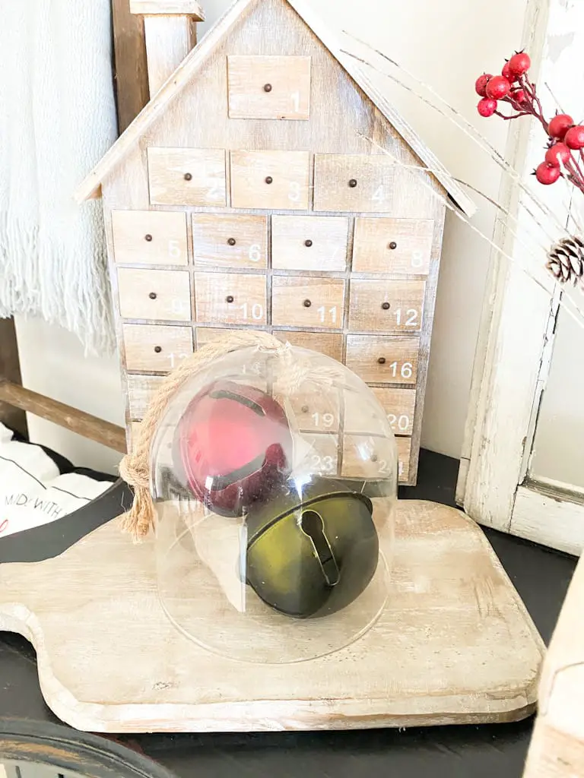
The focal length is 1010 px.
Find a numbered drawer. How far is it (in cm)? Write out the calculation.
Pixel: (392, 245)
Opposite edges: (353, 247), (431, 245)
Apparent size = √((431 − 353)² + (247 − 245)²) = 78 px
Actual size ≈ 6.5 cm
Depth = focal length × actual size / apparent size = 1010 × 6.5 / 78 = 84.2 cm
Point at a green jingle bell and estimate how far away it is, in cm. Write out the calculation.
Pixel: (312, 548)
Opposite edges: (268, 604), (357, 493)
Apparent size = √((357 − 268)² + (604 − 493)²) = 142 px
Actual size ≈ 10.2 cm
Depth = focal length × actual size / apparent size = 1010 × 10.2 / 142 = 72.5 cm
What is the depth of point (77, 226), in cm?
96.5
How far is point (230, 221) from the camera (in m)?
0.85
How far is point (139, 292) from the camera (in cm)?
88.0
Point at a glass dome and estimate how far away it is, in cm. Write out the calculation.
Pixel: (274, 507)
Opposite edges: (270, 662), (274, 350)
Apparent size = √((274 − 270)² + (662 − 350)²) = 312 px
Actual size ≈ 24.1 cm
Depth = focal length × actual size / apparent size = 1010 × 24.1 / 312 = 78.0 cm
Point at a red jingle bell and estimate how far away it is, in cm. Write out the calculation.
Pixel: (233, 446)
Opposite edges: (232, 514), (233, 382)
Apparent size = √((233 − 232)² + (514 − 382)²) = 132 px
Actual size ≈ 10.1 cm
Depth = focal length × actual size / apparent size = 1010 × 10.1 / 132 = 77.3 cm
